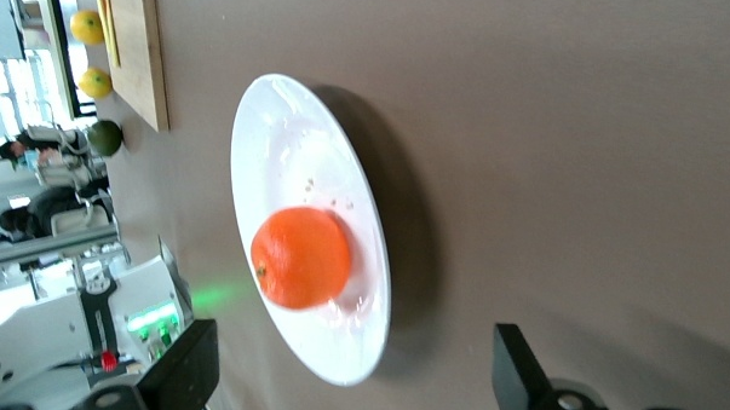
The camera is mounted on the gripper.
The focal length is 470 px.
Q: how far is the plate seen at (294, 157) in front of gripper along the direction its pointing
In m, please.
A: I'd say 0.213 m.
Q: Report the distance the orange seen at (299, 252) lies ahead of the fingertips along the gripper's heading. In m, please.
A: Roughly 0.142 m ahead of the tips.
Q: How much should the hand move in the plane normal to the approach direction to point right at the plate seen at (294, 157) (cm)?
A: Shift 6.3 cm left and 3.9 cm up.
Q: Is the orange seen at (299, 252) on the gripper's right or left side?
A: My answer: left.
